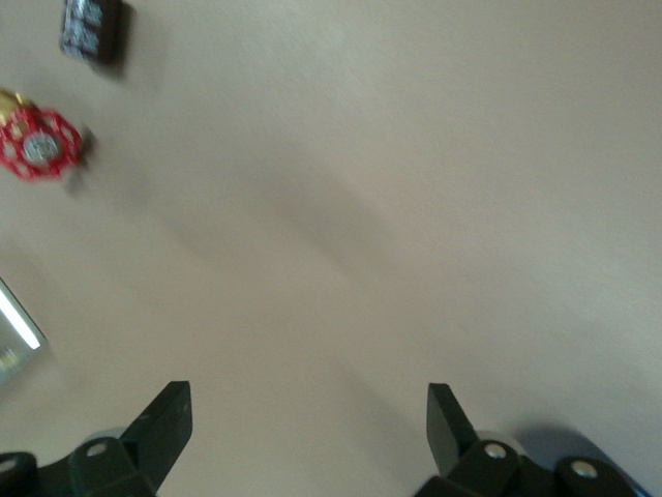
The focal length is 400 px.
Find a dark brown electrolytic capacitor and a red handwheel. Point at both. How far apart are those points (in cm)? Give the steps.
Dark brown electrolytic capacitor: pixel (88, 38), depth ~ 25.6 cm
Red handwheel: pixel (39, 144), depth ~ 27.0 cm
Difference in the image plane ~ 7.7 cm
Depth difference = 27.0 - 25.6 = 1.4 cm
Total distance = sqrt(difference in the image plane**2 + depth difference**2) = sqrt(7.7**2 + 1.4**2) = 7.8 cm
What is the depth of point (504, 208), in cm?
24.1
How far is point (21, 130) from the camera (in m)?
0.259
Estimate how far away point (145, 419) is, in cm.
12.1
